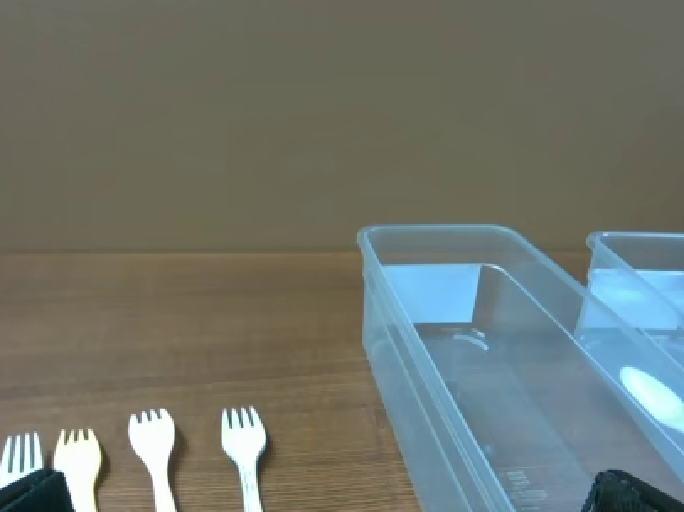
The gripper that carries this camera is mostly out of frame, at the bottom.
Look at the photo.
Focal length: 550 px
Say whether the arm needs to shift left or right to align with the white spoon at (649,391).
right
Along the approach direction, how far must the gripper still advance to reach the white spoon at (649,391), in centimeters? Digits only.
20.0
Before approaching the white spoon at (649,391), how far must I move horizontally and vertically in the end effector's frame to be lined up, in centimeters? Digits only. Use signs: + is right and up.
(19.0, -12.0)
